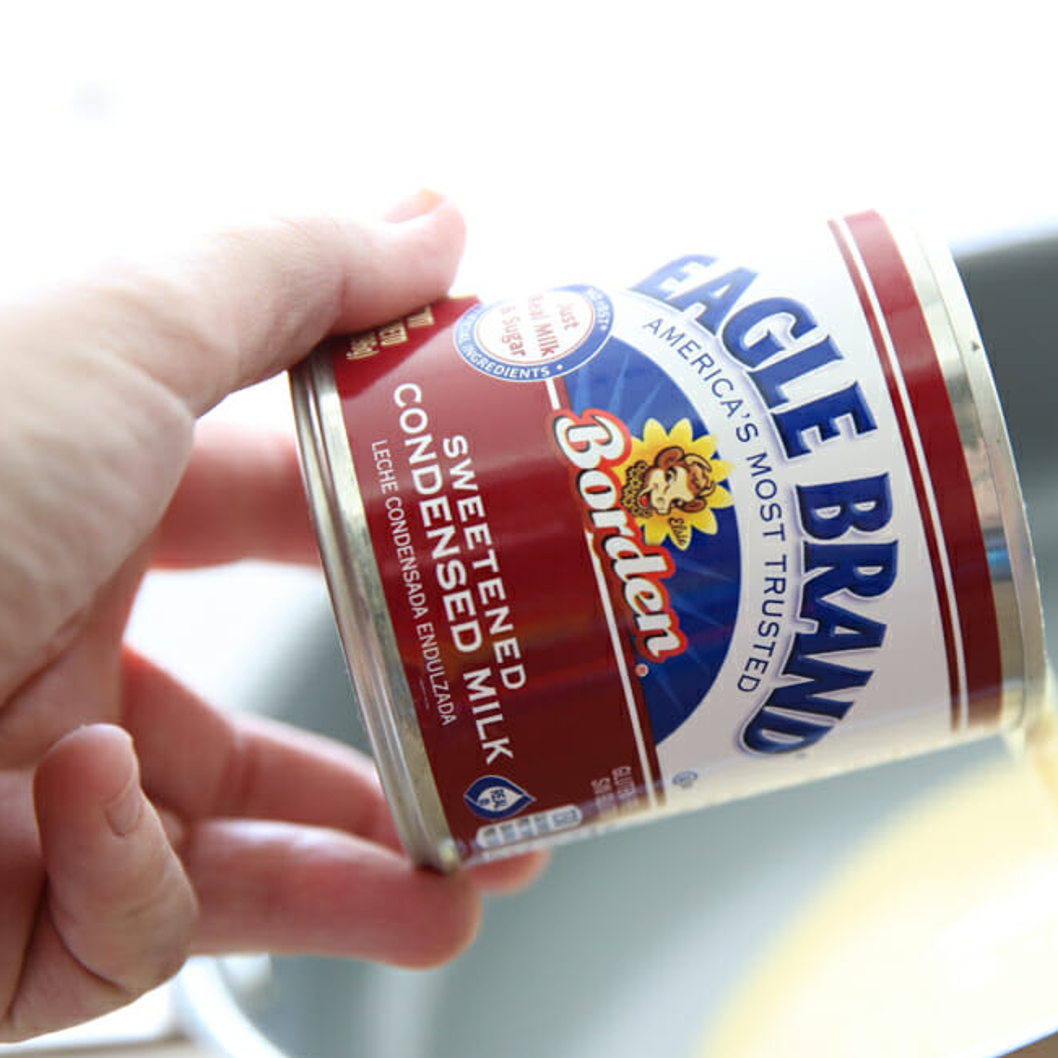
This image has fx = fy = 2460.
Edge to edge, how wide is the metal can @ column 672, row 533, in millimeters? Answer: 83 millimetres
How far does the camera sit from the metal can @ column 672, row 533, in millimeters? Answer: 290 millimetres
